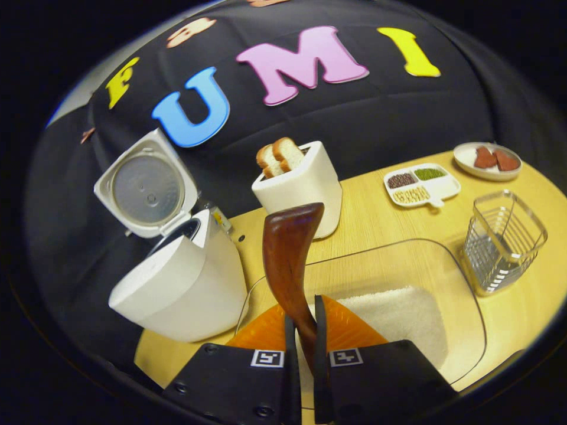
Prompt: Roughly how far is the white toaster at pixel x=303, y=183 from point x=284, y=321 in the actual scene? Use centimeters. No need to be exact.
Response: That's roughly 25cm.

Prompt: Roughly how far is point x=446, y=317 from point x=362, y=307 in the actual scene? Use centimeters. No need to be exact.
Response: That's roughly 12cm.

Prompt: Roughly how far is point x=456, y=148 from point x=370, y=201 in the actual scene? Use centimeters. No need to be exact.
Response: That's roughly 33cm.

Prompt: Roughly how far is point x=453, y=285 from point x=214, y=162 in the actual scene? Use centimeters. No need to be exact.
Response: That's roughly 75cm.

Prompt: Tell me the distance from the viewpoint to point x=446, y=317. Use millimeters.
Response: I'd say 126mm.

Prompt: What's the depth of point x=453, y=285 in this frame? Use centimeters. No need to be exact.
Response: Point x=453, y=285 sits about 15cm away.

